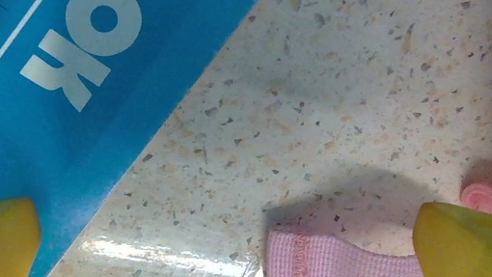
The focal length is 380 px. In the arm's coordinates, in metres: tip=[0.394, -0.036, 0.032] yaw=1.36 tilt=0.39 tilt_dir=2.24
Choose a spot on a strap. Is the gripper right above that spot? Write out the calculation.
Strap: pixel (309, 266)
Going straight down, the gripper lands at: (208, 186)
Gap right in the picture: about 0.035 m
Gap up in the picture: about -0.033 m
Picture right, in the arm's axes = (cos(yaw), sin(yaw)) = (cos(1.36), sin(1.36)) = (0.209, 0.978)
Picture up, in the arm's axes = (-sin(yaw), cos(yaw)) = (-0.978, 0.209)
Move = gap right * picture right + gap up * picture up = 0.035 * (0.209, 0.978) + (-0.033) * (-0.978, 0.209) = (0.040, 0.027) m
Target = tip + move = (0.394, -0.036) + (0.040, 0.027) = (0.434, -0.009) m
Distance to move = sqrt(0.040^2 + 0.027^2) = 0.048 m
Lined up (within 0.02 m)? 0.048 >= 0.02, so no
